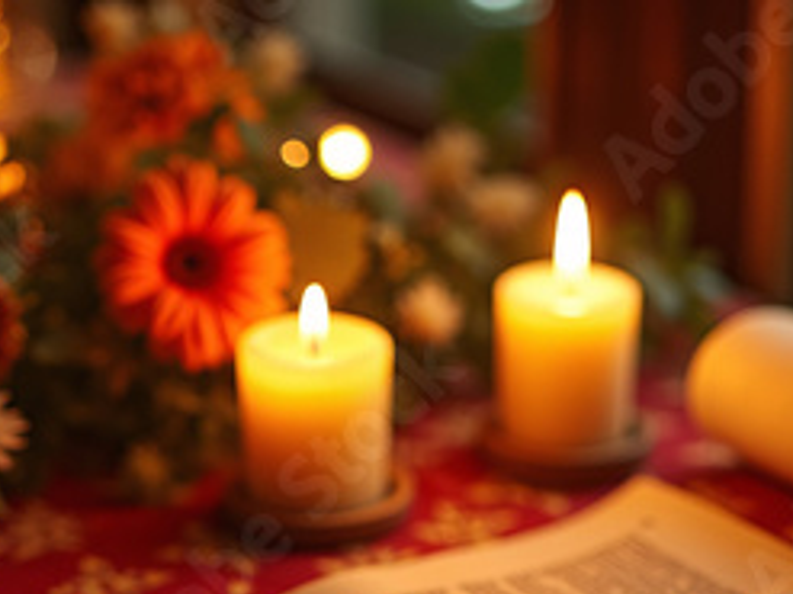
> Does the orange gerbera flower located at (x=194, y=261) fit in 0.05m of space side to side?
no
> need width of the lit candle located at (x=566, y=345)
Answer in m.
0.06m
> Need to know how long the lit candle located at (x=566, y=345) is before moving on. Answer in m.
0.12m
